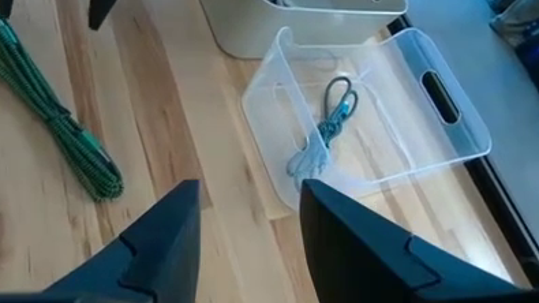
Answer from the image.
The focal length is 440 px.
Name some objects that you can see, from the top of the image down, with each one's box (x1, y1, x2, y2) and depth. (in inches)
- clear plastic bin: [243, 27, 491, 210], 19.6 in
- blue cable bundle: [287, 76, 359, 190], 12.7 in

